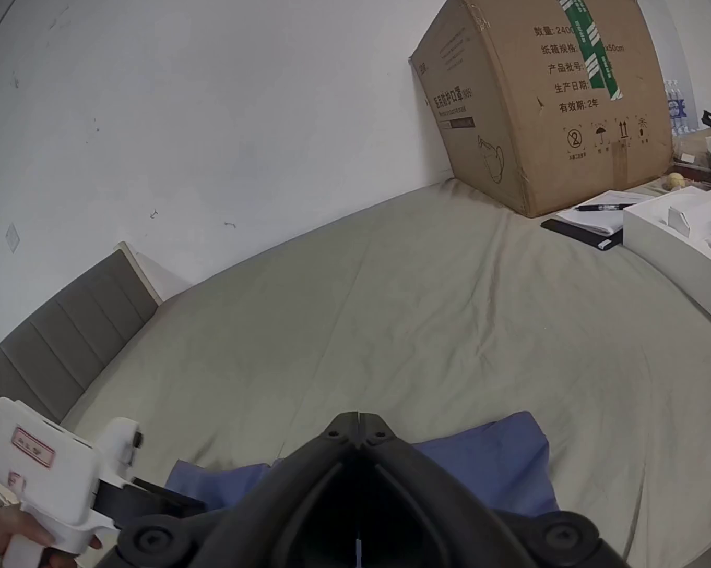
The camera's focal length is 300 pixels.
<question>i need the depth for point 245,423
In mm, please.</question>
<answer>Approximately 356 mm</answer>
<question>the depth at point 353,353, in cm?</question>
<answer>Approximately 40.3 cm</answer>
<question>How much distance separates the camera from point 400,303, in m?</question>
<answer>Approximately 0.467 m</answer>
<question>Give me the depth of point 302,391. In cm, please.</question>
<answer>Approximately 37.3 cm</answer>
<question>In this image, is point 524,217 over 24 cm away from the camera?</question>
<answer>Yes</answer>
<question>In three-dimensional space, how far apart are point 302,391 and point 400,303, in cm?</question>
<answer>Approximately 20.4 cm</answer>
